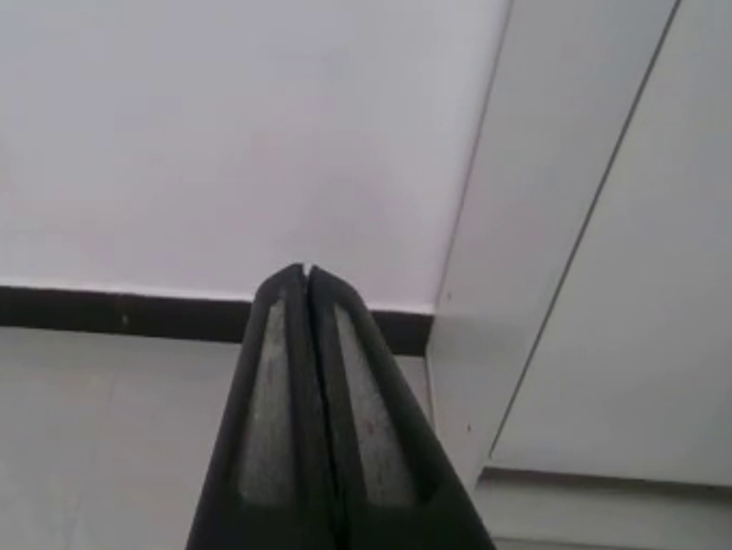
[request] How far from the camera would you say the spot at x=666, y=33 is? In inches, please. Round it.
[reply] 15
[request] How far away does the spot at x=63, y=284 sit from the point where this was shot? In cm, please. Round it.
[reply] 75
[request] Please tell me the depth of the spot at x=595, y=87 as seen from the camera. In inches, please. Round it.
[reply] 18
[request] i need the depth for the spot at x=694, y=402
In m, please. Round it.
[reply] 0.58
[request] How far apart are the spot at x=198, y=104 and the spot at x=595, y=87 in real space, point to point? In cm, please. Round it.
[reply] 35
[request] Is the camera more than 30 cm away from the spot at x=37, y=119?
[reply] Yes
